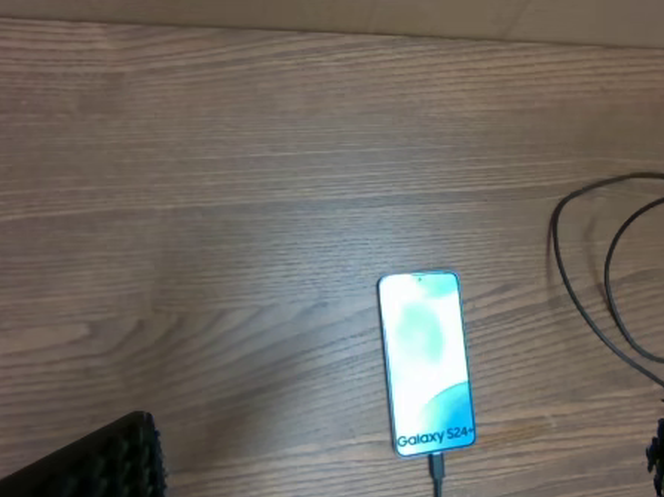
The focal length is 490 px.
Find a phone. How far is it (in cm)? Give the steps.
Position in the image: (419, 301)
Edge pixels: (416, 273), (436, 452)
Size in the image = sqrt((436 - 416)^2 + (452 - 273)^2) = 180 px
Physical size: about 15.8 cm
Distance from the camera = focal length * physical size / size in the image = 490 * 15.8 / 180 = 43.0 cm
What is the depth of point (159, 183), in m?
0.402
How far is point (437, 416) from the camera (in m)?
0.426
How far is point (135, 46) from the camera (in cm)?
41.3
